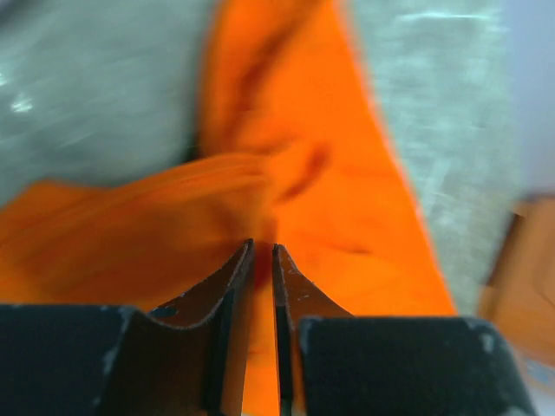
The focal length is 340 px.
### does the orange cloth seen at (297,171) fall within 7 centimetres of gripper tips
yes

